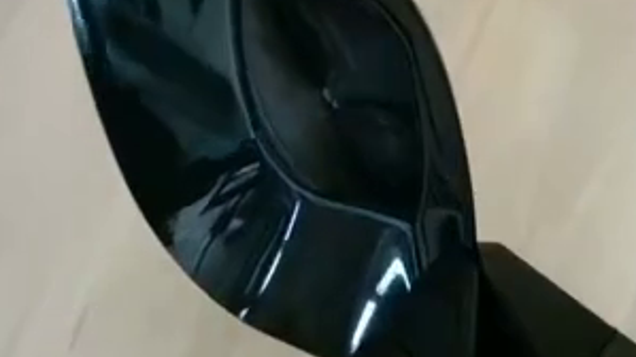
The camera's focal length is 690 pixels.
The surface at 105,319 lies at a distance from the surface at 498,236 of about 5.3 in.
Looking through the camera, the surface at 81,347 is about 8.7 in away.
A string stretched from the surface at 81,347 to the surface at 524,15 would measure 7.4 in.
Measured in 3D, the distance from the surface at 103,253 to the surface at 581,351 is 7.1 in.
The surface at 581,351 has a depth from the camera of 2.7 in.
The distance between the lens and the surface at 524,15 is 9.8 in.
